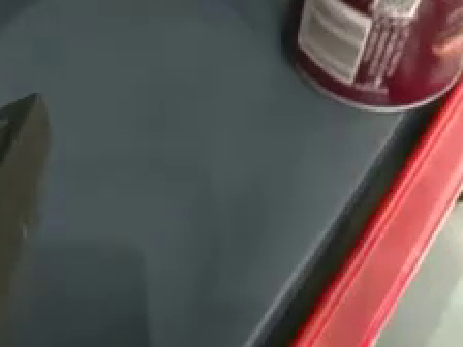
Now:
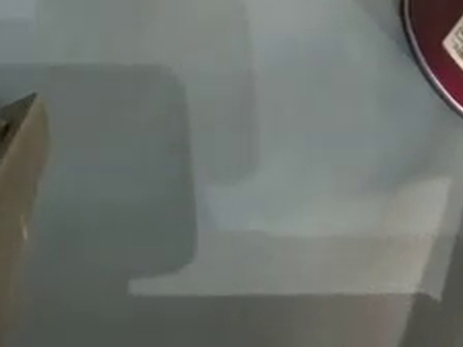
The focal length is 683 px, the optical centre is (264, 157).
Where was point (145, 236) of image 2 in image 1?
[114, 144]
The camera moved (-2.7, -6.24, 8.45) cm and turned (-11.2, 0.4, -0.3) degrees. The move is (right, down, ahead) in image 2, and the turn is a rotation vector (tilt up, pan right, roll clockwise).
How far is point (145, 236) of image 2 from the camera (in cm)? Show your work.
Same point in image 1: (114, 144)
Lens distortion: small
Corrected for the turn = (114, 144) rotated by (11.2, -0.4, 0.3) degrees = (106, 7)
Shift in y = 7 - 236 = -229 px
Pixels from centre = 7 - 157 = -150 px
Depth = (focal length * move down - pixels from centre * move ahead) / shift = (683 * (-6.24) - (-150) * 8.45) / (-229) = (-4261.92 - (-1267.5)) / (-229) = -2994.42 / (-229) = 13.1 cm
